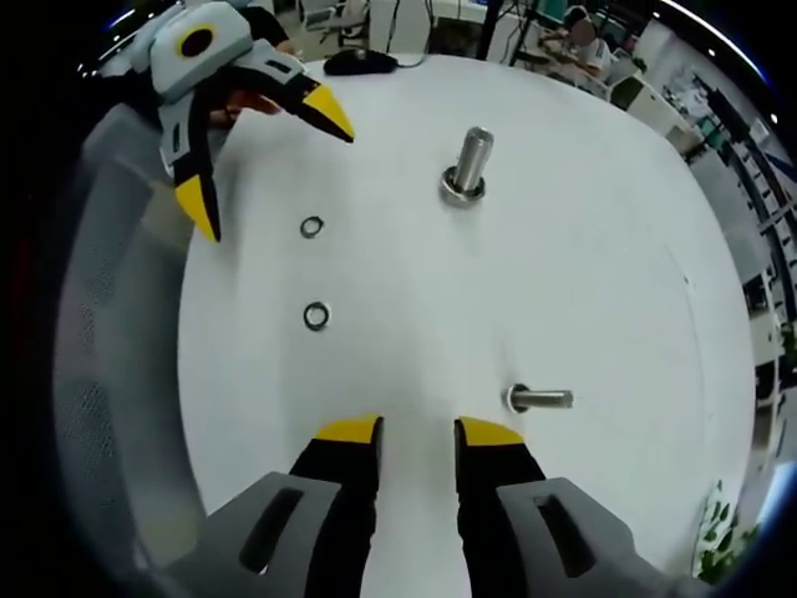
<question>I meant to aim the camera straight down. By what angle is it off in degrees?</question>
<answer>about 18°</answer>
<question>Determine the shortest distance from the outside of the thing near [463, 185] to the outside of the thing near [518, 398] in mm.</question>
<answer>about 133 millimeters</answer>
